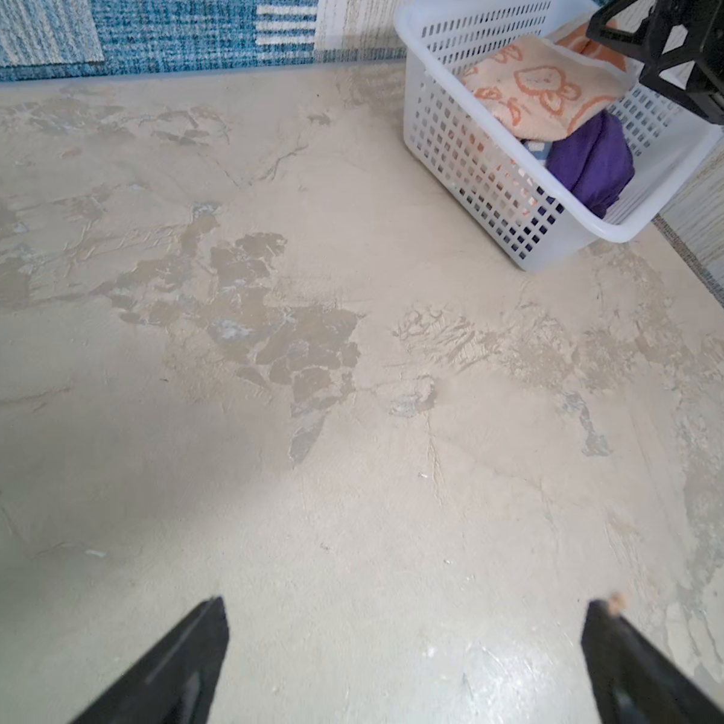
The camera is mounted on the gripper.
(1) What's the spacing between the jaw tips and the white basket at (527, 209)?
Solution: 31.7 centimetres
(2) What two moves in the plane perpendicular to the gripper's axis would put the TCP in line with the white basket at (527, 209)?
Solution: right by 10.8 centimetres / up by 3.3 centimetres
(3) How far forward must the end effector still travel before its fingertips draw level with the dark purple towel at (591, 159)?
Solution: 37.3 centimetres
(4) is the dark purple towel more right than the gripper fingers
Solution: yes
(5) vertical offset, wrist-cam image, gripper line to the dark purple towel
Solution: up by 6.6 centimetres
